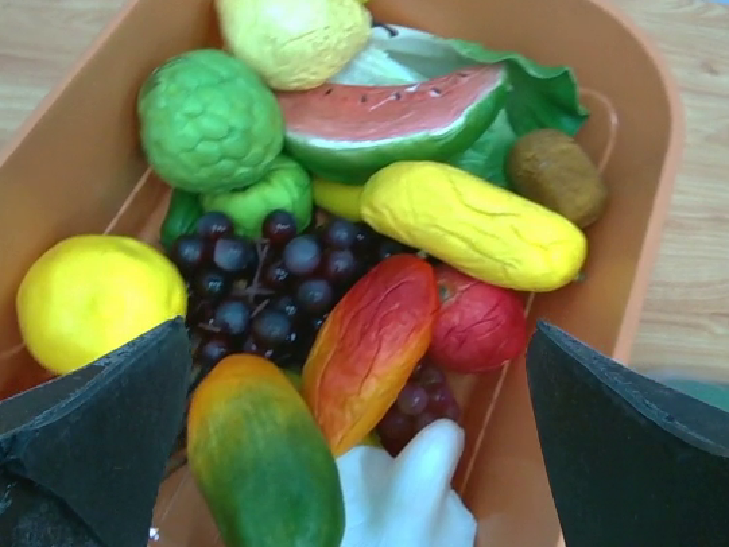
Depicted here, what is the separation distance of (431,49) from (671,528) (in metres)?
0.32

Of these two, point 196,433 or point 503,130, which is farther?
point 503,130

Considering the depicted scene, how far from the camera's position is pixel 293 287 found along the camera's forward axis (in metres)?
0.32

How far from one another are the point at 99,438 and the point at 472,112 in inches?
10.81

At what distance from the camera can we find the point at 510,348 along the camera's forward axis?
0.33 meters

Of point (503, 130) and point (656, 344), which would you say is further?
point (656, 344)

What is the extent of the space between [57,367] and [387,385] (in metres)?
0.16

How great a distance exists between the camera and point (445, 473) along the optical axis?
28.8 centimetres

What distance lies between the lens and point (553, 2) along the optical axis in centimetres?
32.7

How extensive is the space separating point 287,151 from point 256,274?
0.08m

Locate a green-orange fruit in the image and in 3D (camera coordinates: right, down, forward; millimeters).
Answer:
(268, 469), at (-40, 83, 246)

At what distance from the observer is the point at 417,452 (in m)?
0.29

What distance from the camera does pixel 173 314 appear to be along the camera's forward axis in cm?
28.6

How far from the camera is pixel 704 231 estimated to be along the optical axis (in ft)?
1.62

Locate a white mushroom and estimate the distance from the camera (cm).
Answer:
(408,511), 28.0 cm

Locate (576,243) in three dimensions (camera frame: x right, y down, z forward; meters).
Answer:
(0.110, -0.016, 0.302)

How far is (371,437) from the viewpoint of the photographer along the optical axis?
315 millimetres

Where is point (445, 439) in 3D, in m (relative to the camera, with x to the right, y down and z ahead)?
(0.040, 0.083, 0.293)

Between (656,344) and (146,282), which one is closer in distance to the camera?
(146,282)
